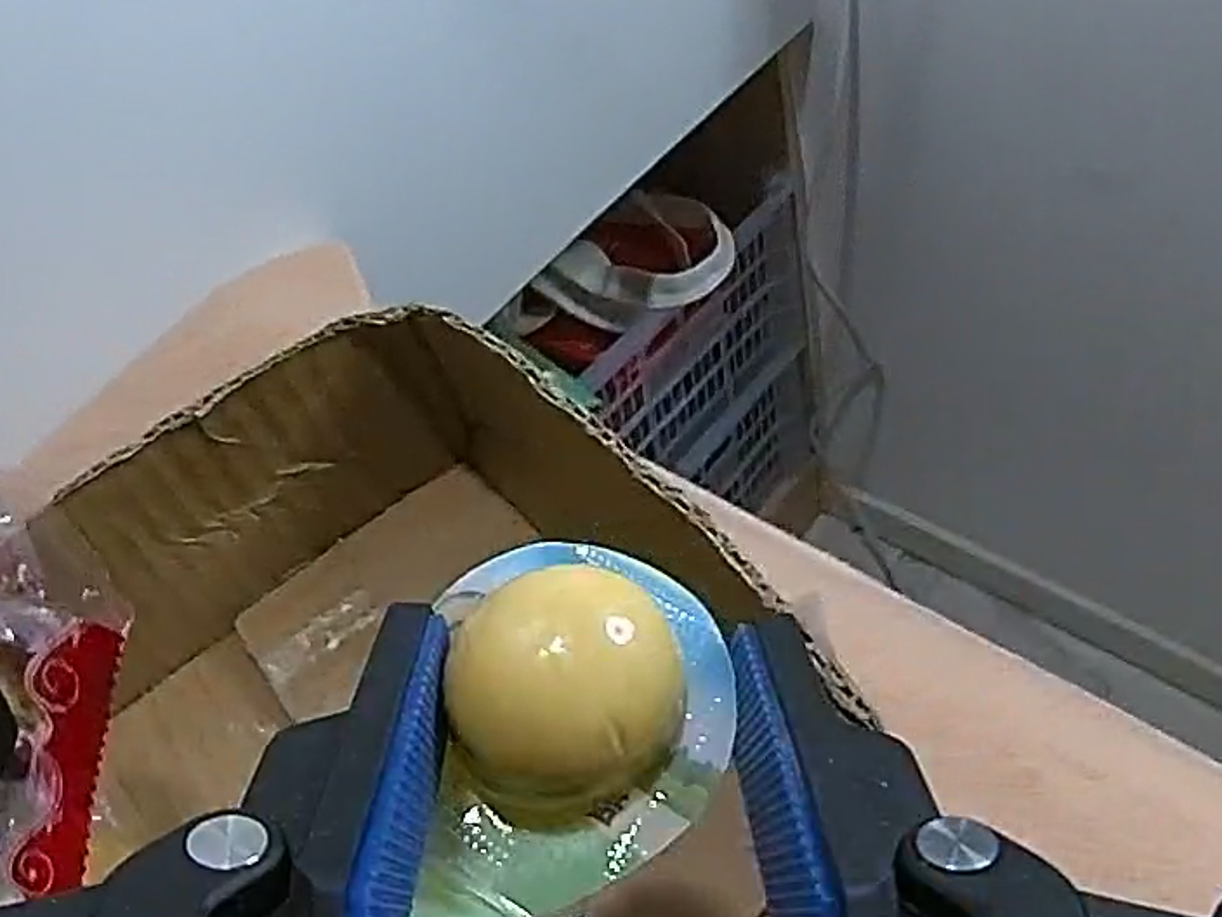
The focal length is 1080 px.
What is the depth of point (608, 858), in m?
0.110
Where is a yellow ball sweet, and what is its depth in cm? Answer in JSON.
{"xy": [566, 679], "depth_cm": 10.6}
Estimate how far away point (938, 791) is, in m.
0.204
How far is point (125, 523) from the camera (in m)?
0.244
